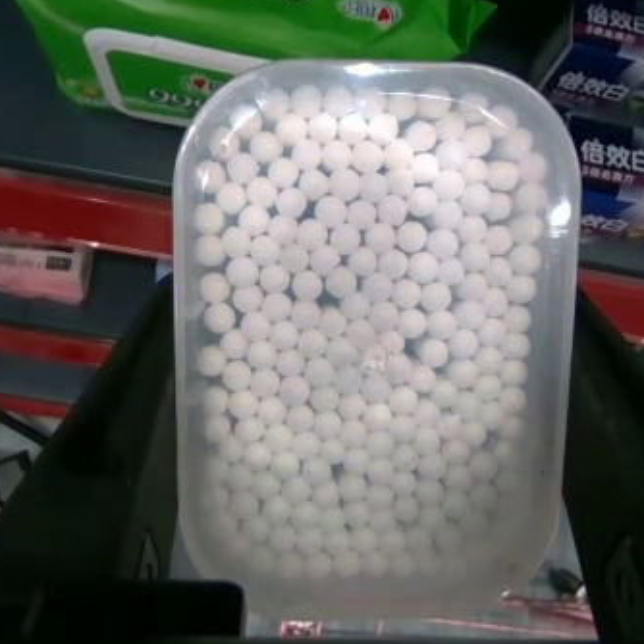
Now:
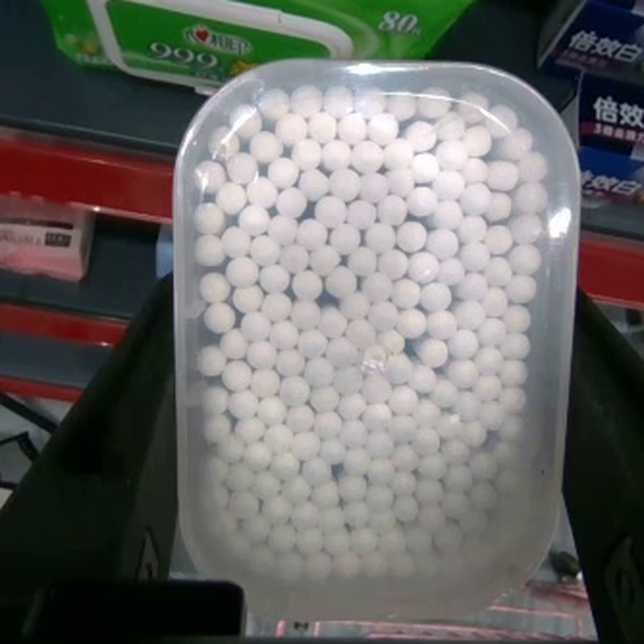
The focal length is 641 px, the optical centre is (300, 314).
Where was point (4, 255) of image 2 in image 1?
[6, 278]
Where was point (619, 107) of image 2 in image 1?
[606, 148]
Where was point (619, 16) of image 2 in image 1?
[606, 59]
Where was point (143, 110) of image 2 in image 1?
[141, 151]
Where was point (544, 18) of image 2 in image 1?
[533, 60]
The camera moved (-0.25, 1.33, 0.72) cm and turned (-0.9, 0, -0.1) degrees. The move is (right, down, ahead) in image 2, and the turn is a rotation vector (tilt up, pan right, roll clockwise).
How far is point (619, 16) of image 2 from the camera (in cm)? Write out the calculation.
Match in image 1: (606, 59)
Lens distortion: too large to triangulate
Estimated depth ≈ 32.9 cm
